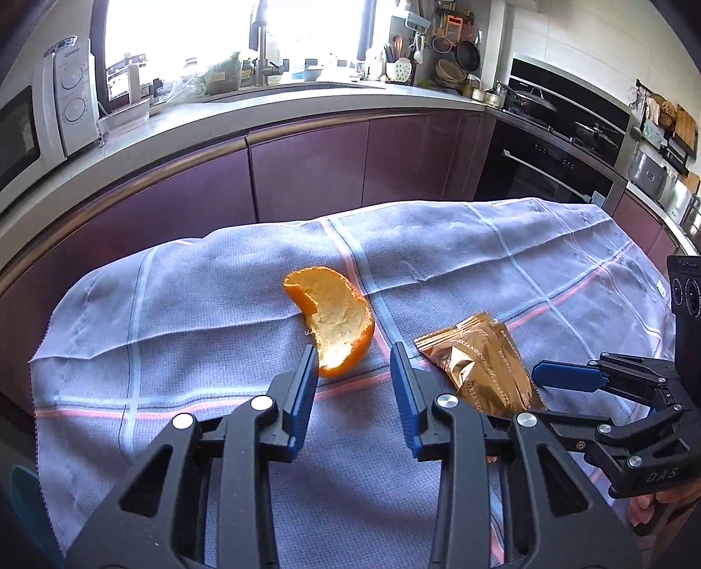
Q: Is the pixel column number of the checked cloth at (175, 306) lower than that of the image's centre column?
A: yes
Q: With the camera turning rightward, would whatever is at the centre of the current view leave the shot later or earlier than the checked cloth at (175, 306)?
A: later
